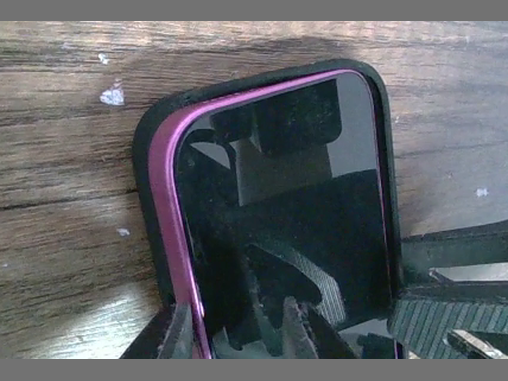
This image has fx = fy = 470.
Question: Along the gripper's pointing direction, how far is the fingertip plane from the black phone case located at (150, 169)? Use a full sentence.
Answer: Along the gripper's pointing direction, the black phone case located at (150, 169) lies ahead of the fingertips by 12 millimeters.

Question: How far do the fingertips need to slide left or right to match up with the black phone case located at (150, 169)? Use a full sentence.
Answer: I need to move sideways to line up with the black phone case located at (150, 169), and the move is 18 millimeters to the left.

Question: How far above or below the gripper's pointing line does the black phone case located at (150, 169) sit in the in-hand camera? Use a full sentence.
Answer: In the wrist view, the vertical jog that puts the tool tip in line with the black phone case located at (150, 169) is 31 millimeters up.

